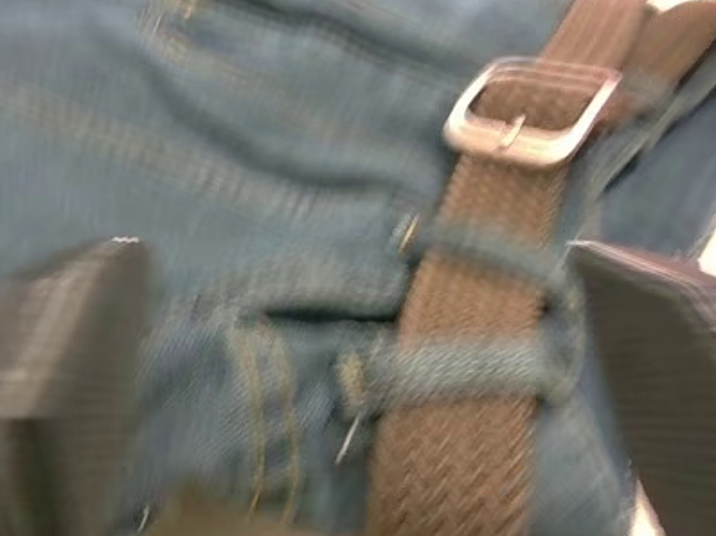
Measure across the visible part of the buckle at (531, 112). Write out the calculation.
True span ≈ 4.2 cm
Opposite edges: (457, 102), (596, 121)
Span in the image = √((596 - 457)² + (121 - 102)²) = 140 px
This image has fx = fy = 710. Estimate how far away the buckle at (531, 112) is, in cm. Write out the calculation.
Depth = focal length · true span / span in the image = 710 · 4.2 / 140 = 21.3 cm
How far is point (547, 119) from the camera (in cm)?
21.7
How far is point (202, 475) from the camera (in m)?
0.137
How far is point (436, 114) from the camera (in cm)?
24.4
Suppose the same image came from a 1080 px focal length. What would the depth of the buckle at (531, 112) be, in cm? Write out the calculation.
Depth = focal length · true span / span in the image = 1080 · 4.2 / 140 = 32.4 cm
